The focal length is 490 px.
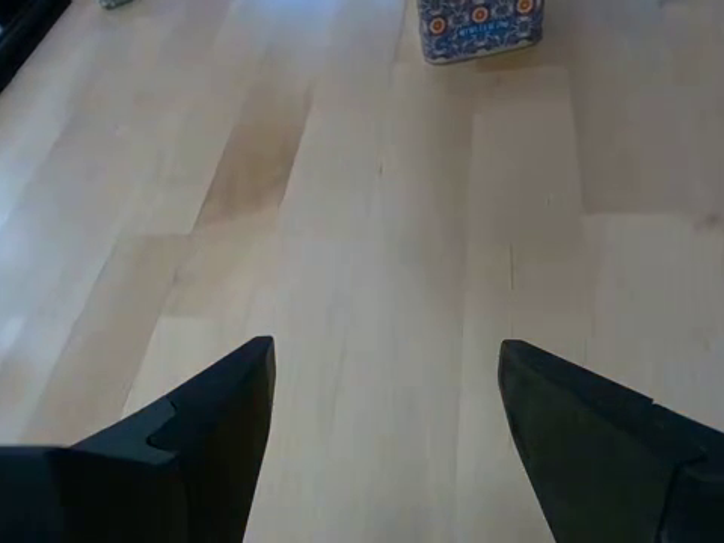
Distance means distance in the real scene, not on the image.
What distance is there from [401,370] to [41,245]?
22.6 cm

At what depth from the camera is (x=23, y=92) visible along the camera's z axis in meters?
0.380

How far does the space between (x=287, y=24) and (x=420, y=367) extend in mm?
272

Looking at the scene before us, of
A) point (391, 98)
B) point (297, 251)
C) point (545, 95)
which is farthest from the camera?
point (391, 98)

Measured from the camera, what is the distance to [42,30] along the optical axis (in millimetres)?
430

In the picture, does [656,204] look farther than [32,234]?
No

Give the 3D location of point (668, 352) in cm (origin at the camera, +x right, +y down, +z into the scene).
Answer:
(10.5, 2.8, 17.3)

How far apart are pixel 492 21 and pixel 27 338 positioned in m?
0.291

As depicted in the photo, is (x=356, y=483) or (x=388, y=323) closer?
(x=356, y=483)

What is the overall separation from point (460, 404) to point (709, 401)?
78 mm

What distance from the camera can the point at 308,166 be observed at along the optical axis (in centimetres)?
26.0

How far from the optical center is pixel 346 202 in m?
0.241

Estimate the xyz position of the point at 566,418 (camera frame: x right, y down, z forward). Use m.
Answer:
(0.033, 0.024, 0.081)

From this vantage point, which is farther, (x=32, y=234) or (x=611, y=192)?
(x=32, y=234)

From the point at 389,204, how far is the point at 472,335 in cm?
7.8

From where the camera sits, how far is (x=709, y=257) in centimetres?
18.8

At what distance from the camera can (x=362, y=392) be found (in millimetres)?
186

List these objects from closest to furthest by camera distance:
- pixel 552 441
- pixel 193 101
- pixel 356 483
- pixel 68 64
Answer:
pixel 552 441 < pixel 356 483 < pixel 193 101 < pixel 68 64

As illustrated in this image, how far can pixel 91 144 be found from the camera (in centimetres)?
31.8

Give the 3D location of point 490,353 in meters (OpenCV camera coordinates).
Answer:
(0.048, 0.031, 0.185)

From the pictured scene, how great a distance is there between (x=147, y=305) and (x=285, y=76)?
0.560 feet

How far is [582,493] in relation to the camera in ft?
0.253

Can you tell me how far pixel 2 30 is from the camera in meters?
0.407
